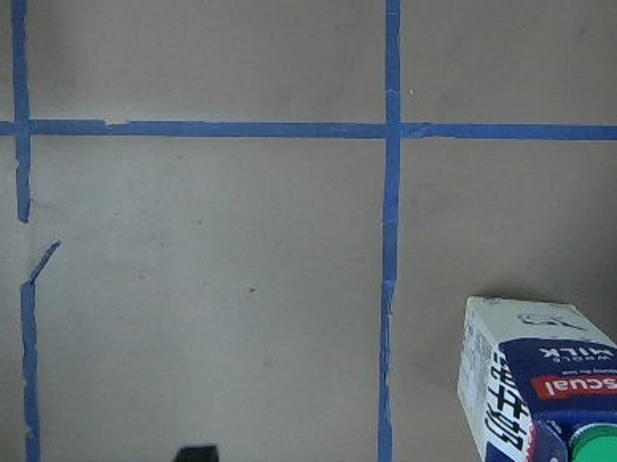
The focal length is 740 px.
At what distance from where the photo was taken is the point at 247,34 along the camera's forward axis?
0.485 metres

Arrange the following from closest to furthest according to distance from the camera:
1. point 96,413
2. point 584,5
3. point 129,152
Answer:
1. point 584,5
2. point 129,152
3. point 96,413

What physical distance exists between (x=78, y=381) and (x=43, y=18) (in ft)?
0.805

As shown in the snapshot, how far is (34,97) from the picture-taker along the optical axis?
0.504 meters

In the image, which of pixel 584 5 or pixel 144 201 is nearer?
pixel 584 5

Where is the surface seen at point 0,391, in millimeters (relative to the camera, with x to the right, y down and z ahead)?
(-210, 110, 541)

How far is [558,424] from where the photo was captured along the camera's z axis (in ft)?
1.061

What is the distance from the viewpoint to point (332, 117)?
19.28 inches

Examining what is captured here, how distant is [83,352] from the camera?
531 mm

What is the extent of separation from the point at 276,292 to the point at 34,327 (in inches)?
6.56

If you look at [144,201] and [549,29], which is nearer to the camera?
[549,29]

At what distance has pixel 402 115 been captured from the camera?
48.6cm

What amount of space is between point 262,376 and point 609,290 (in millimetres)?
246

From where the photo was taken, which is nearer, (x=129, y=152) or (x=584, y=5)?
(x=584, y=5)

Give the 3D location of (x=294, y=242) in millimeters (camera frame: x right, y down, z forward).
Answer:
(-9, 8, 506)

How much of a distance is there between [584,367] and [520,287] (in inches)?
5.83

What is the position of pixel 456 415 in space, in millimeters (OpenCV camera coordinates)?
(103, 129, 517)

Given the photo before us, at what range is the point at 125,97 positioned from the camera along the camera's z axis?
19.66 inches

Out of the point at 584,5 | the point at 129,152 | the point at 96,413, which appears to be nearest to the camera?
the point at 584,5

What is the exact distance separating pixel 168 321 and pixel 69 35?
0.200 m

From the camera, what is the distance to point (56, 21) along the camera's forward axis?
494mm

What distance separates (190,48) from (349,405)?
265mm

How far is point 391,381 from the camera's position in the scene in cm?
51.7
